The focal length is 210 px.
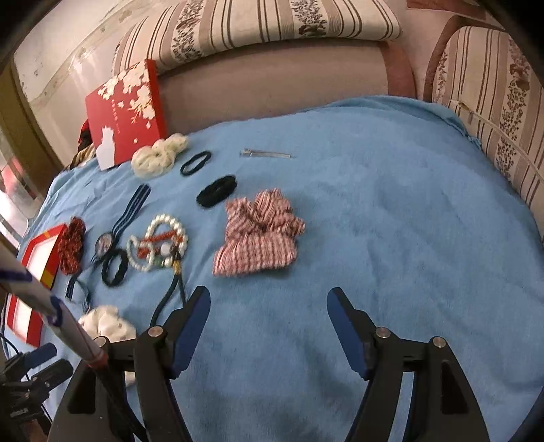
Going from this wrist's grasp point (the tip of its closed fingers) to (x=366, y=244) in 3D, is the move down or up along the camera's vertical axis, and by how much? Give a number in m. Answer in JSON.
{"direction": "up", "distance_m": 0.027}

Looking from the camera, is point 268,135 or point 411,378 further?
point 268,135

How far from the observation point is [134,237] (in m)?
0.236

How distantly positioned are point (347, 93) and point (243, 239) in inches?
16.99

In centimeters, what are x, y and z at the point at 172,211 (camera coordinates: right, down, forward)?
(-12.6, -2.9, 25.2)

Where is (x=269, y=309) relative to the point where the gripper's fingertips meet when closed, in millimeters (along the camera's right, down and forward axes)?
(0, 24, 31)

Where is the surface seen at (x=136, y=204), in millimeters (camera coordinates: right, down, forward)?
(-190, -42, 254)

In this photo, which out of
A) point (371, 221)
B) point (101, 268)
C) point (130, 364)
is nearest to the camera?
point (130, 364)

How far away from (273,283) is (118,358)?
135 mm

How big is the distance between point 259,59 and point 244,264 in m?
0.447

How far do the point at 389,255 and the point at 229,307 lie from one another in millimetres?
146

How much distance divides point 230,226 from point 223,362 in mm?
116

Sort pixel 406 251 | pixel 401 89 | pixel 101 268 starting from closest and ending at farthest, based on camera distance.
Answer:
pixel 406 251 → pixel 101 268 → pixel 401 89

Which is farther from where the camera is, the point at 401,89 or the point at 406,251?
the point at 401,89

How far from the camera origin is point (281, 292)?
0.167 m

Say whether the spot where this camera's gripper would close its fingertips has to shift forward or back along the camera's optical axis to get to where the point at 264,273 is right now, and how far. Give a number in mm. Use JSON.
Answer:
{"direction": "forward", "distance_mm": 51}

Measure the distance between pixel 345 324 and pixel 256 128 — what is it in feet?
1.242

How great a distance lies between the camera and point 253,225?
0.178 meters

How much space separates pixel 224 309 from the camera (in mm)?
167

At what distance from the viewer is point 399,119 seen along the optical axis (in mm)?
301

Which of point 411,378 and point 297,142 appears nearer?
point 411,378

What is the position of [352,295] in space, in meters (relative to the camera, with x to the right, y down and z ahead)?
(0.067, 0.049, 0.151)

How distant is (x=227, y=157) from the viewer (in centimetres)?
30.6

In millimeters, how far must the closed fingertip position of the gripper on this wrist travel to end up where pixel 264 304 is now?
41

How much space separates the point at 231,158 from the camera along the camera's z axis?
0.301 m

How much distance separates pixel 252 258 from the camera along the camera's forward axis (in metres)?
0.164

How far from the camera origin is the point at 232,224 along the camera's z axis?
7.06 inches
